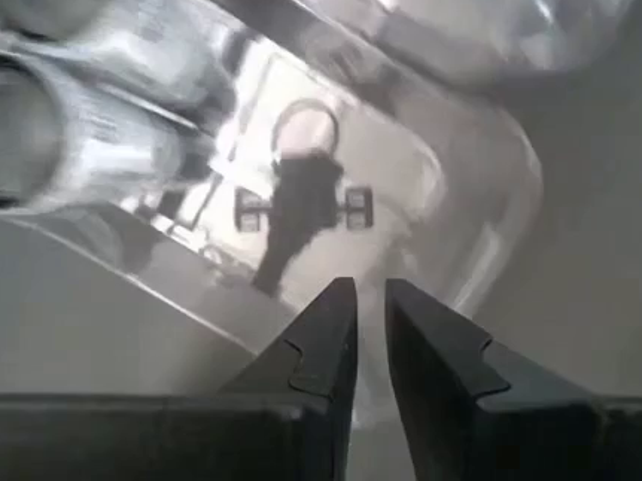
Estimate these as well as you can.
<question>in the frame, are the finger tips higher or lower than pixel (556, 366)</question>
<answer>higher</answer>
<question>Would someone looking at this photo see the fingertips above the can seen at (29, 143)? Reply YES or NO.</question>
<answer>NO</answer>
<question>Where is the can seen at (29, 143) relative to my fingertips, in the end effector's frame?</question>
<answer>11.8 cm left; 2.2 cm up; 7.1 cm forward</answer>
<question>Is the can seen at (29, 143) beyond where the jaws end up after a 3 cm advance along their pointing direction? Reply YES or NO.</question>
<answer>YES</answer>
